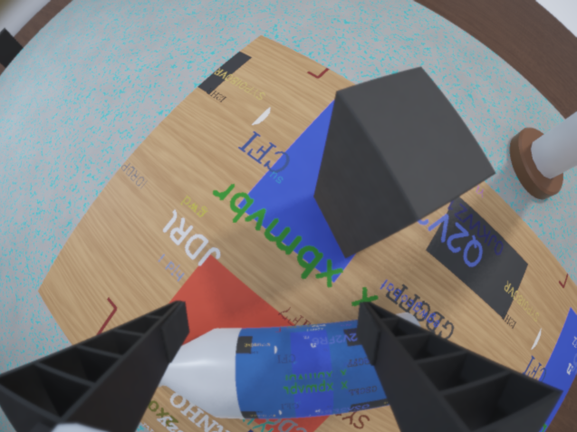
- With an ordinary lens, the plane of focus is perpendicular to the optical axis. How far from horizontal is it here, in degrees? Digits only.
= 14
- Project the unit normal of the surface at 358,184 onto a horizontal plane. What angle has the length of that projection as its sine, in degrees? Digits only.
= 90
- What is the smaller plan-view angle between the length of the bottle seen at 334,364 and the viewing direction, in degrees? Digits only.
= 90
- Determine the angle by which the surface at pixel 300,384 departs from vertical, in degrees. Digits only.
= 85
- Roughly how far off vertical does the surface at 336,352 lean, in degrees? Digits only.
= 55
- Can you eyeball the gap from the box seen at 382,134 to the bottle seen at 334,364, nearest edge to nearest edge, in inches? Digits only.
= 1.9
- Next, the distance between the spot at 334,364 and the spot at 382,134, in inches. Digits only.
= 5.1
